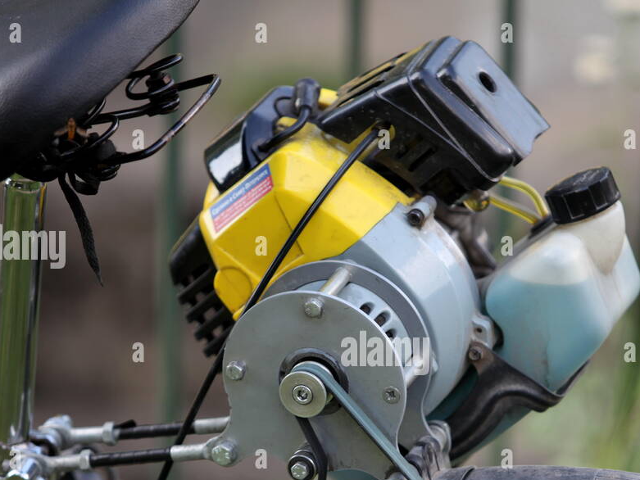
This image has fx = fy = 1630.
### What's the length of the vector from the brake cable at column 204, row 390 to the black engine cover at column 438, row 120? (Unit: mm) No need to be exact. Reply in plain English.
Roughly 215 millimeters.

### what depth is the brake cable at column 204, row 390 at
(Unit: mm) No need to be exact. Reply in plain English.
Maybe 989 millimeters.

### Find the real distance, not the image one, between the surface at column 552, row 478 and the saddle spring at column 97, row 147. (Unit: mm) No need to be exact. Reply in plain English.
I get 332 millimeters.

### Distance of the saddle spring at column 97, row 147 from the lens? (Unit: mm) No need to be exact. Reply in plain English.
It's roughly 963 millimeters from the lens.

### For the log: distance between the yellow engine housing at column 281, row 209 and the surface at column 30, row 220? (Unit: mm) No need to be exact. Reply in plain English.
I get 167 millimeters.

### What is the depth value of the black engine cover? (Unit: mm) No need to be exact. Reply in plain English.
Approximately 942 millimeters.

